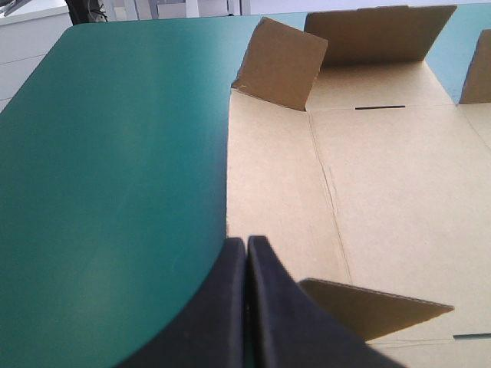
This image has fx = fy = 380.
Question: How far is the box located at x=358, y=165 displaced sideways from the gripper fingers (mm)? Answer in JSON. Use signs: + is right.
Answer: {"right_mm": 119}

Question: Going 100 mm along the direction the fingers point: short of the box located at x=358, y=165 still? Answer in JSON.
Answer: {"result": true}

